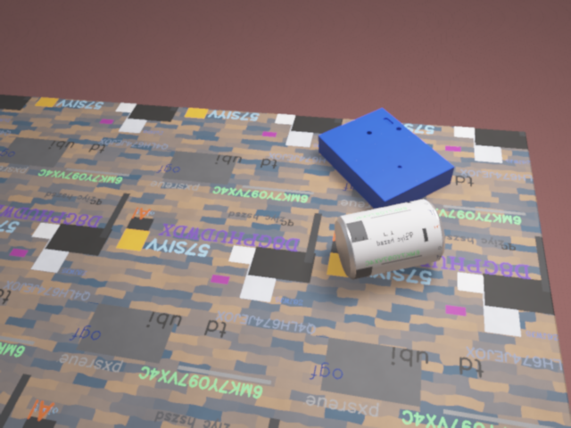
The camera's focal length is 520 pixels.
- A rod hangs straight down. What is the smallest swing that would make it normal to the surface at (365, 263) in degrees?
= 72
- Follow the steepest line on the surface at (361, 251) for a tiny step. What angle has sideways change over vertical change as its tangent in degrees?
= 41
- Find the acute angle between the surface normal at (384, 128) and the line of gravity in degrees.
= 1
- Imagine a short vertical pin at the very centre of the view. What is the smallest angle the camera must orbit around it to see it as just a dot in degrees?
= 42
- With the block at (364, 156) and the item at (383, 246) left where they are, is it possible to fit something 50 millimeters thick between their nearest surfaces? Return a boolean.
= False
